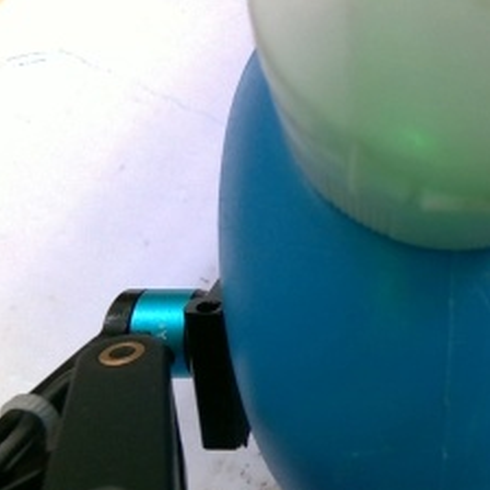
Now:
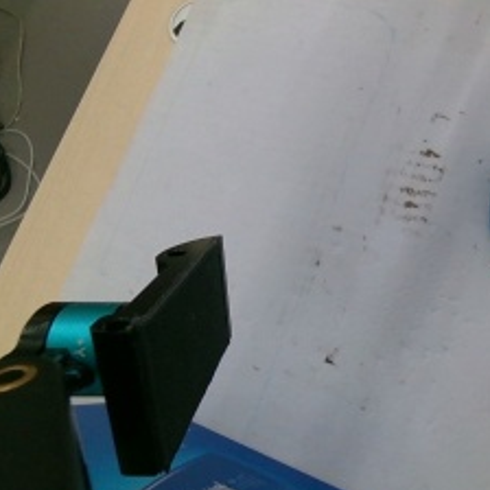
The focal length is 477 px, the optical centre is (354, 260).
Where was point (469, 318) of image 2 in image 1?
out of view
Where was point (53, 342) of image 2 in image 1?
on the gripper
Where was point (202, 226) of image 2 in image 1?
out of view
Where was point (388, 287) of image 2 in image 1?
out of view
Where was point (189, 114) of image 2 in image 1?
out of view
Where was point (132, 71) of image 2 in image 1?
out of view
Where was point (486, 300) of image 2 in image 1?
out of view
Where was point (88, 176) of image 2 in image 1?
out of view
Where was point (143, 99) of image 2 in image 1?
out of view
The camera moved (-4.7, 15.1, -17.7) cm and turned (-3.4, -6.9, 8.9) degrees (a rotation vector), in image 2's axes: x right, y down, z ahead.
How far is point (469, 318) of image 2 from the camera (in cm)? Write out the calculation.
In image 1: out of view, so can't triangulate
Estimated depth ~ 34.9 cm
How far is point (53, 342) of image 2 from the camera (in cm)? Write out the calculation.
In image 1: it moves with the camera, so can't triangulate
Estimated depth ~ 7.5 cm
